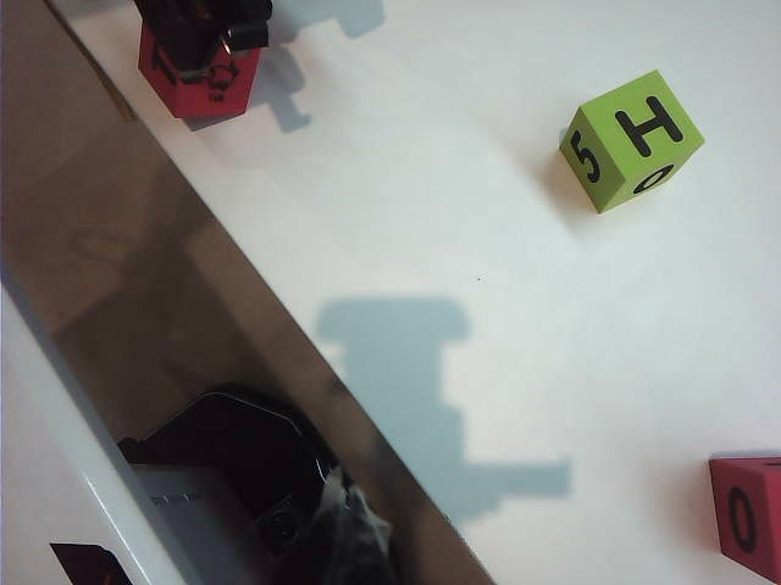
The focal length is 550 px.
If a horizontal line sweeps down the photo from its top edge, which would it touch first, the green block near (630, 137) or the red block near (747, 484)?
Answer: the green block
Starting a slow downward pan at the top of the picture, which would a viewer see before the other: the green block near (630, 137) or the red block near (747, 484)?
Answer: the green block
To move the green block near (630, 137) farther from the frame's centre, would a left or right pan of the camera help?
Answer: left
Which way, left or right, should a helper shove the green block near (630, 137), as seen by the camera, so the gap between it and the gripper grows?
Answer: right
